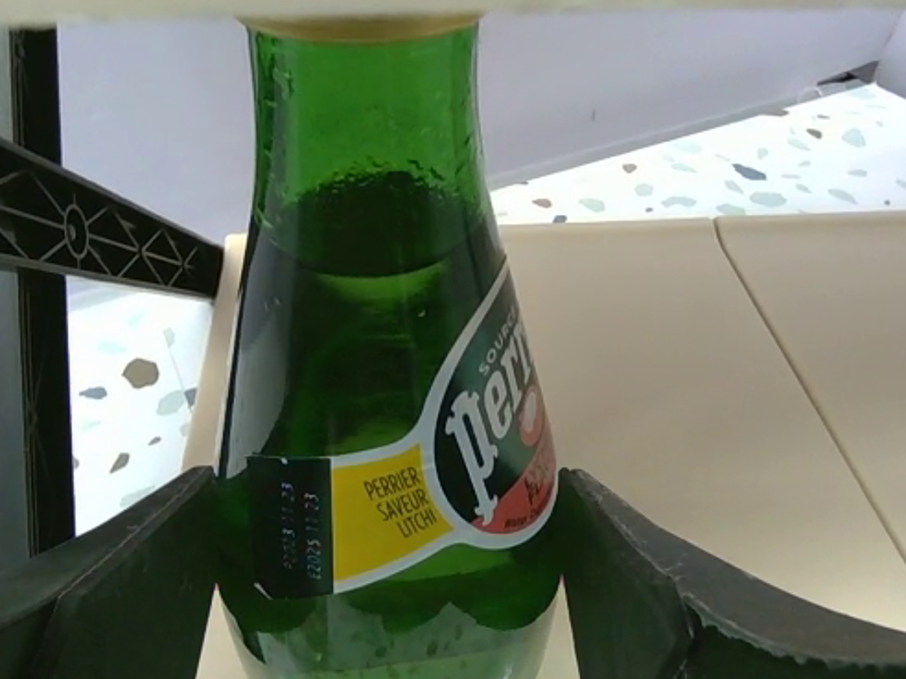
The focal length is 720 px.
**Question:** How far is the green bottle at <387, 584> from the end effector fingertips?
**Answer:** Around 4.5 cm, I'd say.

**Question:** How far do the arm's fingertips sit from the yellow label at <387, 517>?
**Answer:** Close to 5.1 cm.

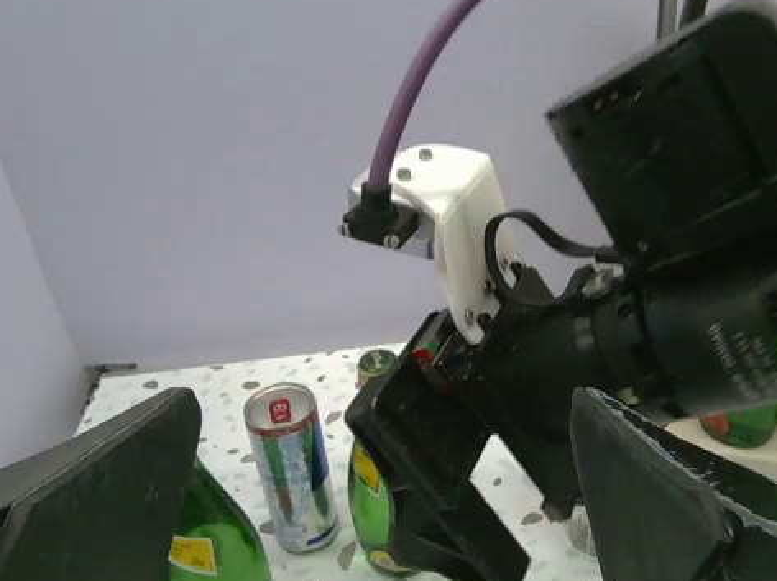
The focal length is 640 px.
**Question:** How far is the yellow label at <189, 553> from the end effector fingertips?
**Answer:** Around 30.0 cm, I'd say.

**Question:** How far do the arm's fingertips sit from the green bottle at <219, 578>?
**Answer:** Close to 31.2 cm.

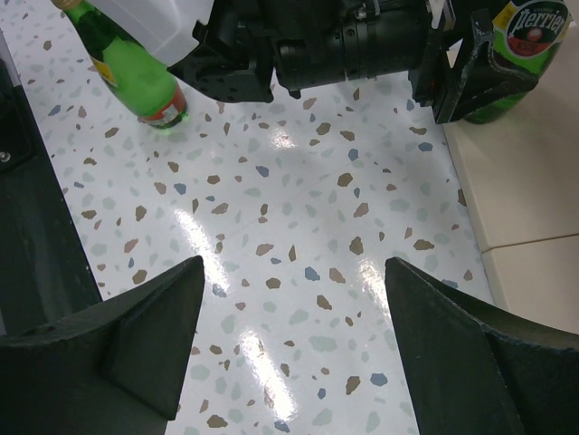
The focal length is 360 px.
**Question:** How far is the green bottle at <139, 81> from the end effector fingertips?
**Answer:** Around 33.1 cm, I'd say.

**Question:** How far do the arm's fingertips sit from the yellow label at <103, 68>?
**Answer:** Close to 33.3 cm.

